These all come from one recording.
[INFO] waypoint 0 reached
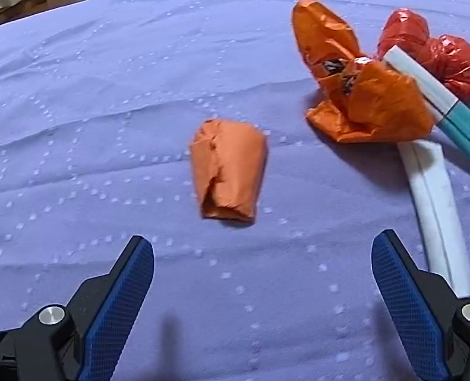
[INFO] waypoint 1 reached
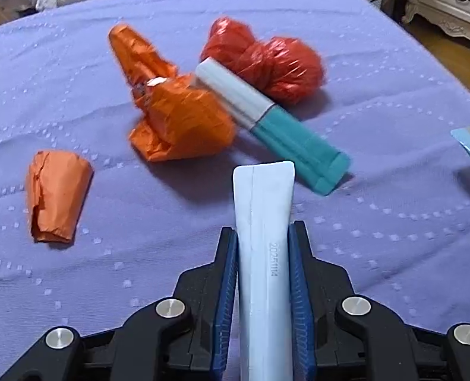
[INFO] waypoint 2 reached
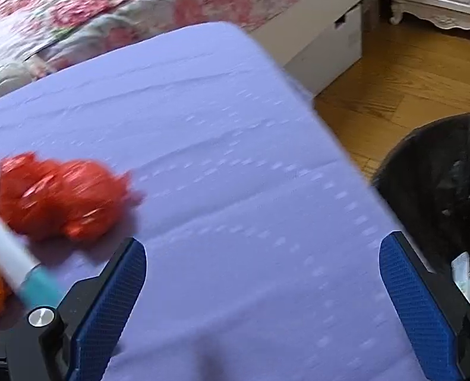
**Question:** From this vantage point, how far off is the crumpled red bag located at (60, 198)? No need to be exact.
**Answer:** About 172 mm

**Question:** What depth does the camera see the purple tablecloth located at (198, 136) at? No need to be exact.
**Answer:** About 223 mm

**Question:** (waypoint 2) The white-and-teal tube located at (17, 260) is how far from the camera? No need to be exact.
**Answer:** About 149 mm

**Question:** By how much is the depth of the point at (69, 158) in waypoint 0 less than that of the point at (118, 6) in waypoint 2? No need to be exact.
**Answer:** 341 mm

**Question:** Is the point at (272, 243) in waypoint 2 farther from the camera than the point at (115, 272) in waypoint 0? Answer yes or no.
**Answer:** Yes

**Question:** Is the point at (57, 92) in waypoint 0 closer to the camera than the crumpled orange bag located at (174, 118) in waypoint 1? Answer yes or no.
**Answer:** No

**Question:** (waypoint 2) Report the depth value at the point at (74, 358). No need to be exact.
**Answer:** About 69 mm

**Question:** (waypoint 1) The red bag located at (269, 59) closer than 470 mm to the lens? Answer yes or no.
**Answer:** Yes

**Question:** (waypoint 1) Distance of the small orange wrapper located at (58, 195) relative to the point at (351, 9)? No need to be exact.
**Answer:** About 299 mm

